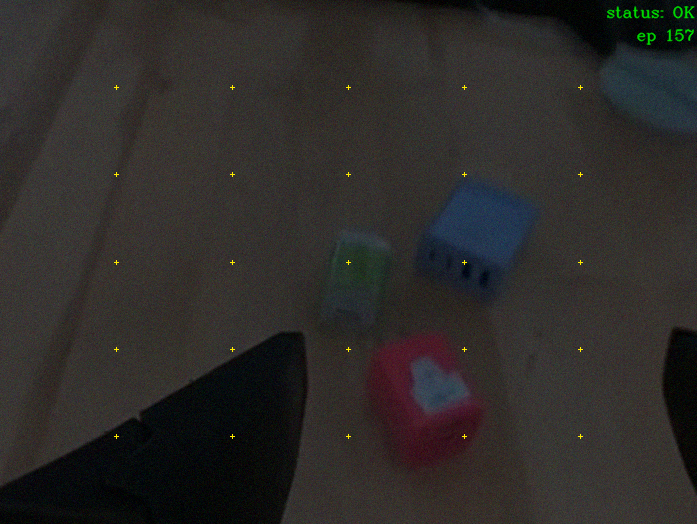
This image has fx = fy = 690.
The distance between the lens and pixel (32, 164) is 37cm.
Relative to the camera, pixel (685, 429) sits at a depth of 9cm.
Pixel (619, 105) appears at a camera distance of 46cm.
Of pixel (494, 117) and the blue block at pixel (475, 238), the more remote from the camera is pixel (494, 117).
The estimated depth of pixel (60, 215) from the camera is 34cm.
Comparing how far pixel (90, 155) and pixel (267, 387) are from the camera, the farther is pixel (90, 155).
